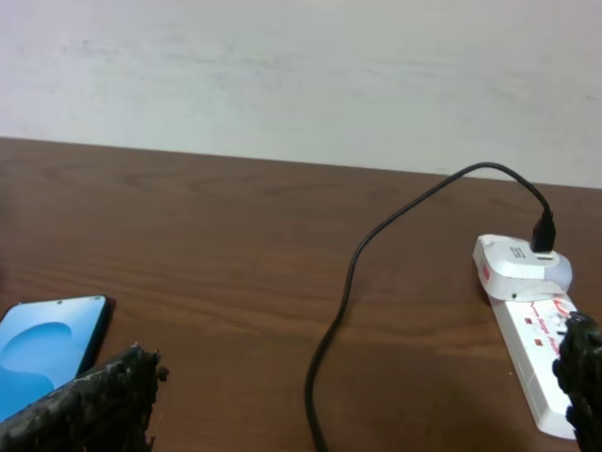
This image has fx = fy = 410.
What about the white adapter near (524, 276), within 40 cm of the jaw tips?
yes
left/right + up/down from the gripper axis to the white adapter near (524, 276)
right 14.3 cm; down 9.9 cm
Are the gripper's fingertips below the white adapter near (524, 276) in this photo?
yes
